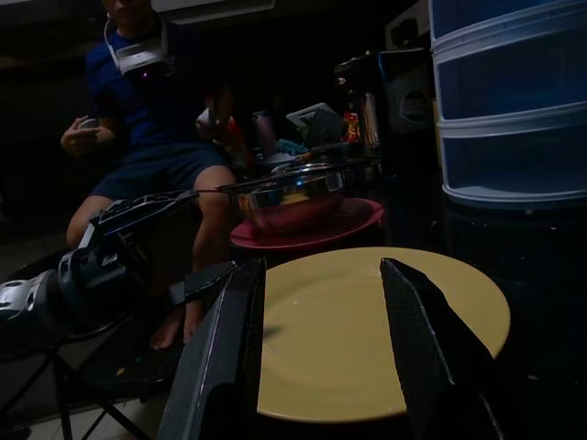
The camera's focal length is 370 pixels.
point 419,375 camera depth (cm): 7.8
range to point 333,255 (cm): 37.1
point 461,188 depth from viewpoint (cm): 53.9
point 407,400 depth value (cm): 8.4
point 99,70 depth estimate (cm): 114.4
